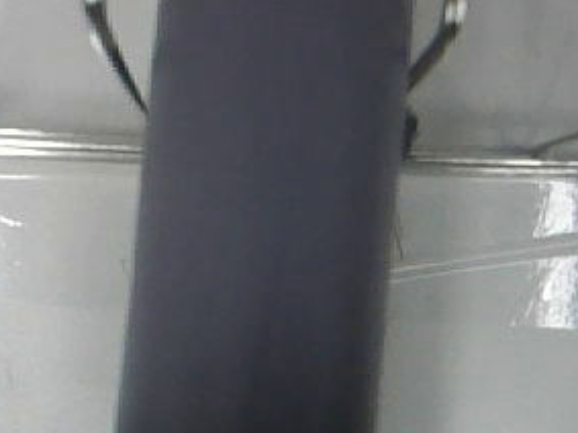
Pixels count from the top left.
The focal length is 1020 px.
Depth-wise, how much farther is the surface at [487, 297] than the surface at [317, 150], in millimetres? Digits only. 104
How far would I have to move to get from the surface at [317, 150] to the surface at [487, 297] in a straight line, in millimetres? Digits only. 114
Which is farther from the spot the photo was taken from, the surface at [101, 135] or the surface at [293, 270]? surface at [101, 135]
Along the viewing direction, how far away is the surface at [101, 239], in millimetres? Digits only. 212
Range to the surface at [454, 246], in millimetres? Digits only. 214
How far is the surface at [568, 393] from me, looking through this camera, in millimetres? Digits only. 216
